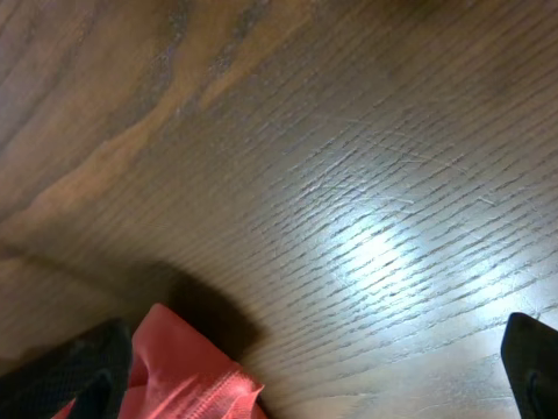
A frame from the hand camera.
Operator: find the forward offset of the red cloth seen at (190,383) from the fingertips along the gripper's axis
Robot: 5.8 centimetres along the approach axis.
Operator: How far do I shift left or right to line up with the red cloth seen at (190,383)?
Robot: I'd say 6.0 centimetres left.
